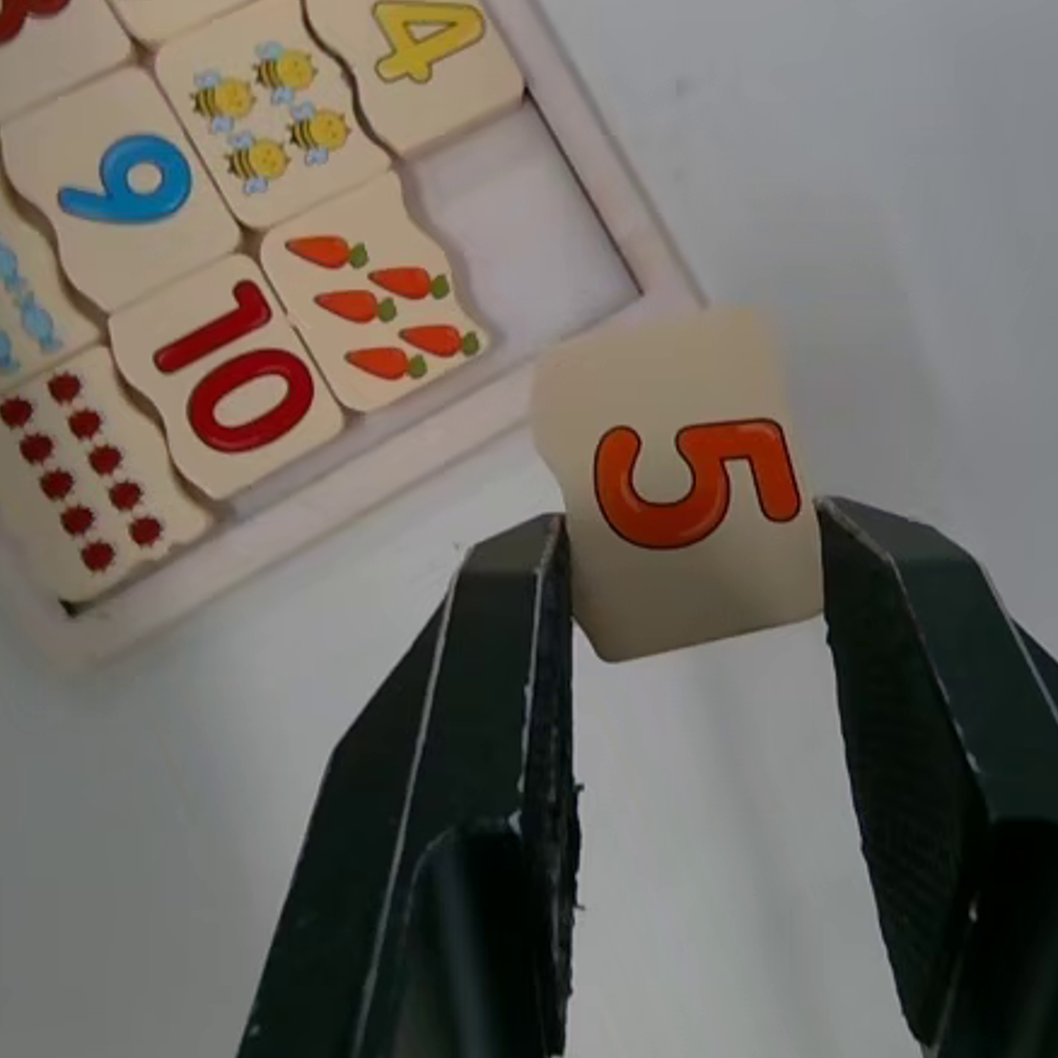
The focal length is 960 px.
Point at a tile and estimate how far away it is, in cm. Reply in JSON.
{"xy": [257, 95], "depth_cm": 16.6}
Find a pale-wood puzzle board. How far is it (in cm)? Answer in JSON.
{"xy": [167, 218], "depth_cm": 16.4}
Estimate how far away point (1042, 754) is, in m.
0.063
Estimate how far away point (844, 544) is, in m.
0.094
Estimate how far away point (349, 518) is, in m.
0.170
